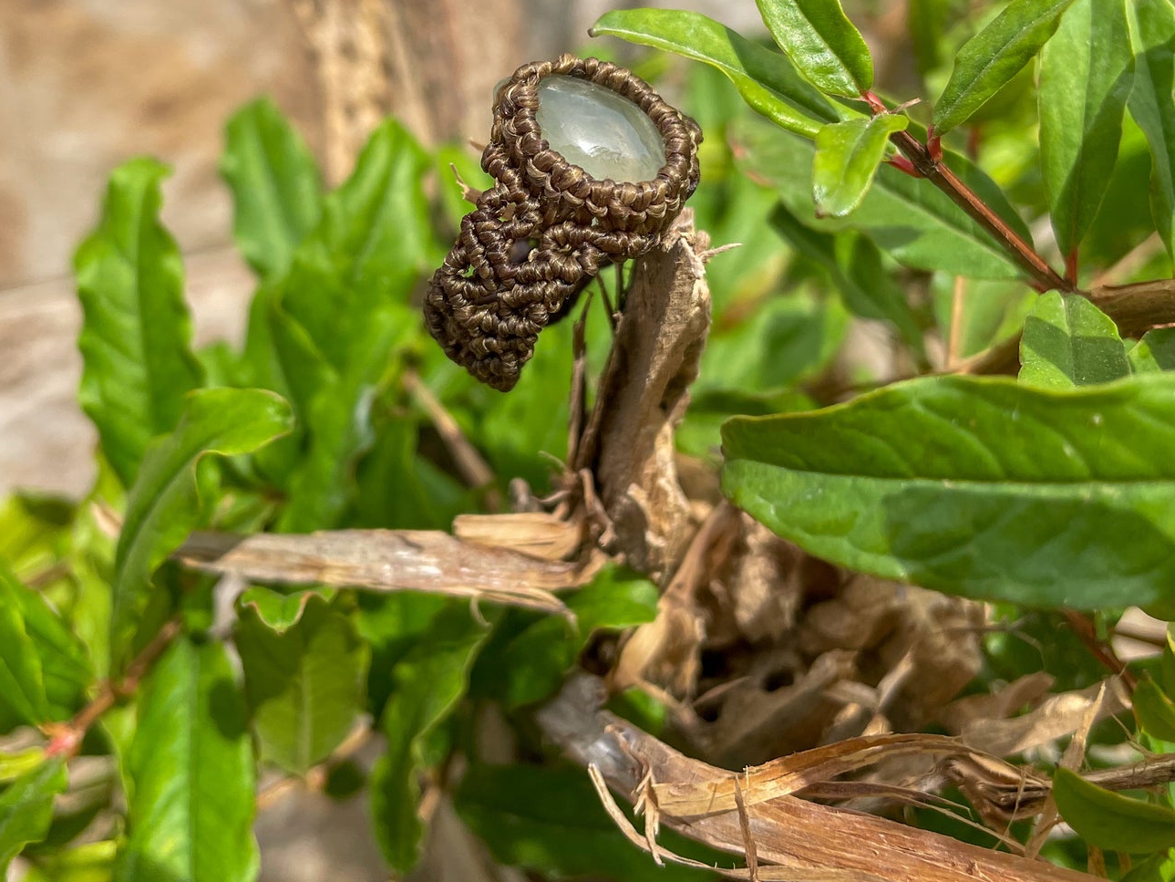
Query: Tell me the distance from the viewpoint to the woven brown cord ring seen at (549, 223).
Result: Approx. 120 millimetres.
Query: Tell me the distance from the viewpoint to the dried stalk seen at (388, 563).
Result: Approx. 148 millimetres.
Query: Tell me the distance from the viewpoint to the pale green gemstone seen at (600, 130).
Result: Approx. 121 millimetres.
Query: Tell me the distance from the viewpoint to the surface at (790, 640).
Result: Approx. 161 millimetres.
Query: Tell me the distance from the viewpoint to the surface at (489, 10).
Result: Approx. 256 millimetres.
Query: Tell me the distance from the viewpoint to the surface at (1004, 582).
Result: Approx. 109 millimetres.
